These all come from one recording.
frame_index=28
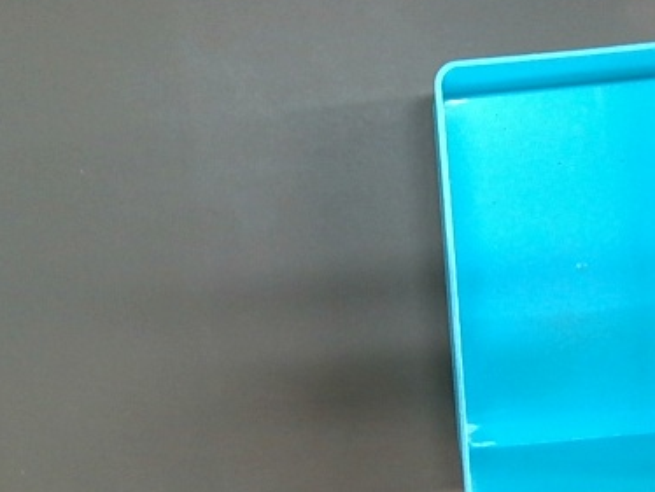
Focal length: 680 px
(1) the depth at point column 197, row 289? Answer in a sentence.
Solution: I'd estimate 56.0cm.
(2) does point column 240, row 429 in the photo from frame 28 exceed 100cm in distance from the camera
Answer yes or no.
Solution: No.
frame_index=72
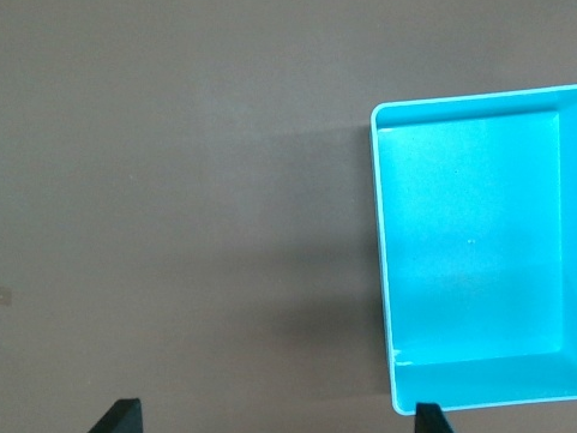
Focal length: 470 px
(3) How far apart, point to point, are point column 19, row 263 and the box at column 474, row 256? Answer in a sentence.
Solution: I get 55.3cm.
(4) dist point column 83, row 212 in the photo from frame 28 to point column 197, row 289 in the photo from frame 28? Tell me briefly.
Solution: approx 11.1cm
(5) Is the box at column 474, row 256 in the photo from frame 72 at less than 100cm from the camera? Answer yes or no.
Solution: Yes.
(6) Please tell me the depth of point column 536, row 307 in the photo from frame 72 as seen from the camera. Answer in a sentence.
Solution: It's about 54.5cm away.
